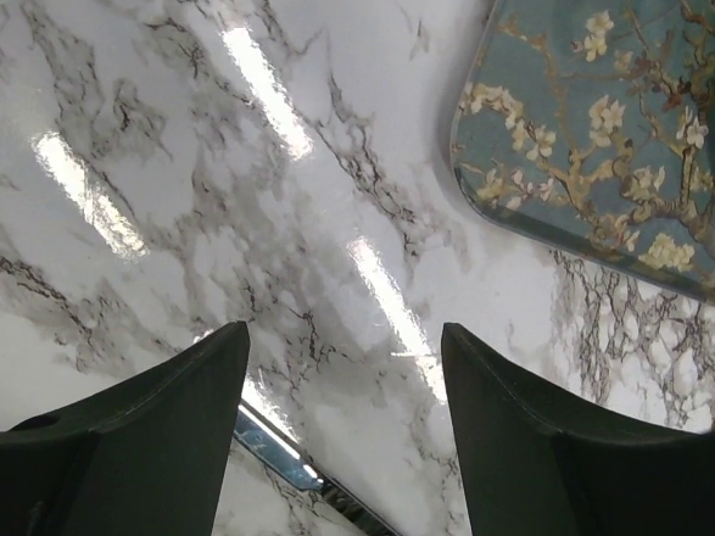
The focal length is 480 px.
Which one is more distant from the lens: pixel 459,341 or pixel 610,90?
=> pixel 610,90
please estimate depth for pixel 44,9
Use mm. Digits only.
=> 187
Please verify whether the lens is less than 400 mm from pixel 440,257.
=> yes
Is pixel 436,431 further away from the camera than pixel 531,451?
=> yes
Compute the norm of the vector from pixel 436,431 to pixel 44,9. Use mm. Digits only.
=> 288
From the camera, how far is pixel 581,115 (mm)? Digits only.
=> 258
